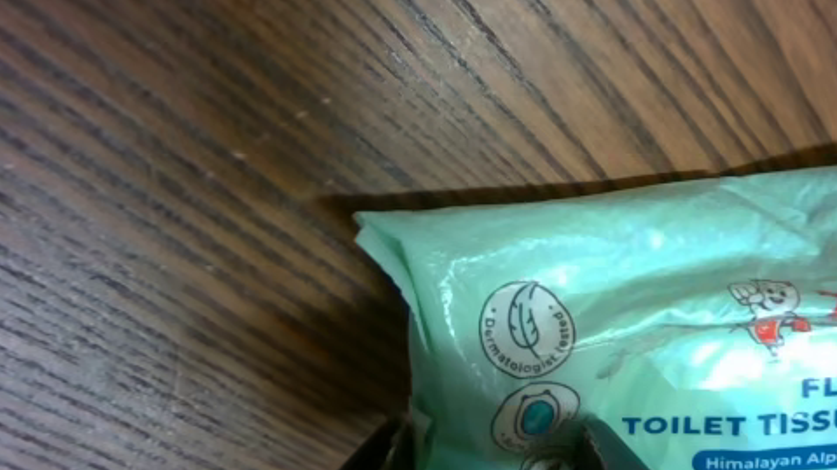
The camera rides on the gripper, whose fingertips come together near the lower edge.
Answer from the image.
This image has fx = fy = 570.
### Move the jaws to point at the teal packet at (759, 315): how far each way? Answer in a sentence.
Adjust 46 millimetres to the right and 20 millimetres up.

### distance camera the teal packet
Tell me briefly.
Roughly 96 millimetres from the viewpoint.

